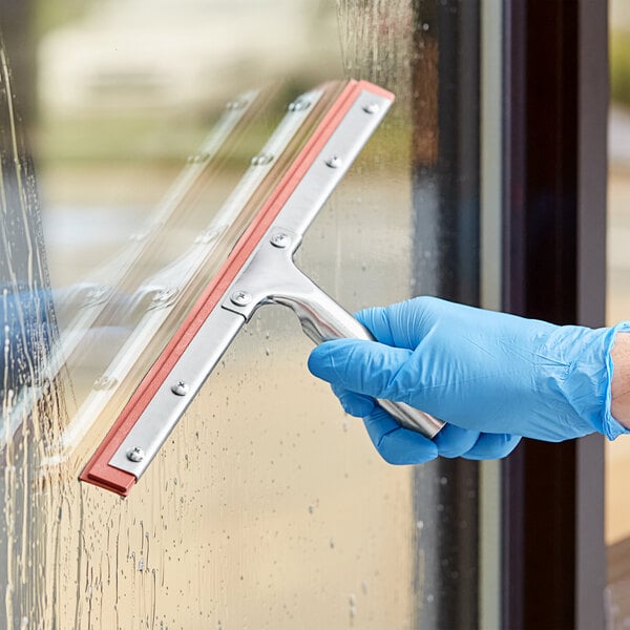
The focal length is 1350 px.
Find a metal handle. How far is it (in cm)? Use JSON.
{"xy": [309, 309], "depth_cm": 84.7}
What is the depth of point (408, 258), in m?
1.102
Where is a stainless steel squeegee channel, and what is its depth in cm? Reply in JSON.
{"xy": [253, 289], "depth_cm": 83.7}
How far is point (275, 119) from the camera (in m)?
0.953
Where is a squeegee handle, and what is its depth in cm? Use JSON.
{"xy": [347, 327], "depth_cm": 84.5}
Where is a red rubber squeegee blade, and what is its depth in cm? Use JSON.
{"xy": [214, 294], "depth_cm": 83.3}
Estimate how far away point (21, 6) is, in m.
0.802
